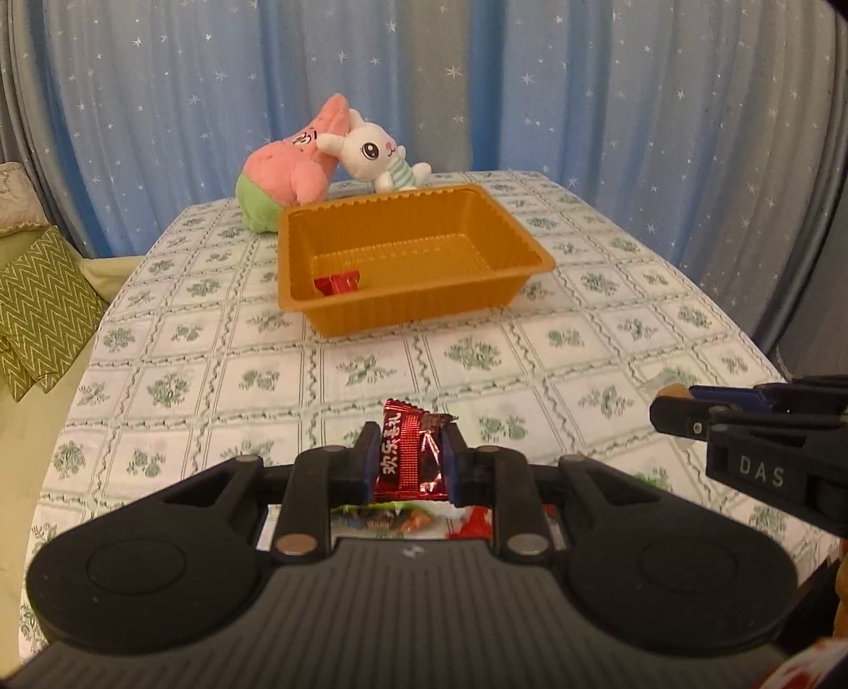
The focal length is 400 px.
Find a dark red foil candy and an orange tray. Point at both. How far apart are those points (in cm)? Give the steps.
Dark red foil candy: at (339, 281), depth: about 40.4 cm
Orange tray: at (437, 252), depth: about 50.4 cm
Gap across the image: about 11.9 cm
Depth gap = 50.4 - 40.4 = 10.0 cm
Distance = sqrt(gap across the image^2 + depth gap^2) = sqrt(11.9^2 + 10.0^2) = 15.5 cm
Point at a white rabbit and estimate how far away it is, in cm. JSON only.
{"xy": [369, 154], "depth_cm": 54.8}
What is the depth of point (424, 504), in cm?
23.8
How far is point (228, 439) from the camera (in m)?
0.293
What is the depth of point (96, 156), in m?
0.833
